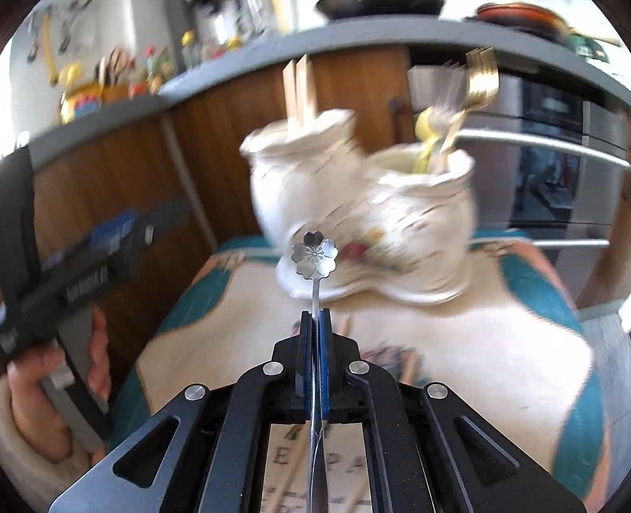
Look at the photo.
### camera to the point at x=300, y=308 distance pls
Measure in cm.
Looks like 23.5 centimeters.

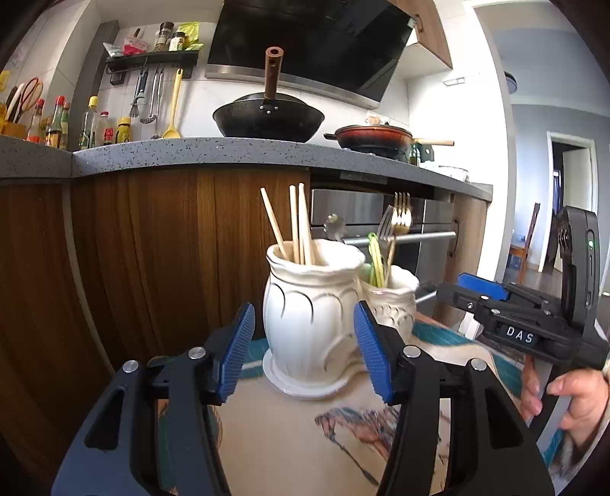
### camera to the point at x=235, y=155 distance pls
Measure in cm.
Looks like 34.7 centimeters.

